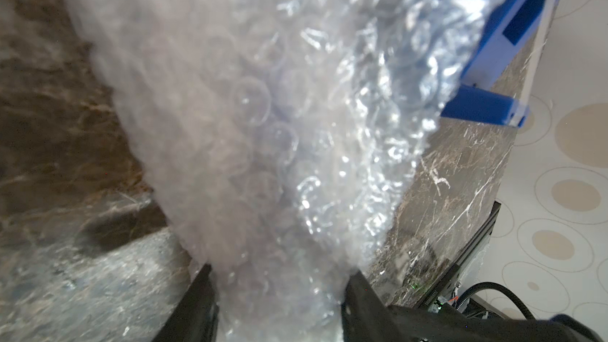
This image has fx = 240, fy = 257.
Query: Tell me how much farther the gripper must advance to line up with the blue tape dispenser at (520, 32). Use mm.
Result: 85 millimetres or so.
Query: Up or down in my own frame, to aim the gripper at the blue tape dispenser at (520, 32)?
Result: It's up in the gripper's frame.
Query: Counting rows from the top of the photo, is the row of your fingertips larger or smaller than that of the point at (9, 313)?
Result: The row number is smaller for the fingertips.
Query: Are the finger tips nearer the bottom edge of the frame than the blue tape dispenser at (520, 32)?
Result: Yes.
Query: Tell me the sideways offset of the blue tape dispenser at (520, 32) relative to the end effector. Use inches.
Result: Looks like 5.4 inches right.
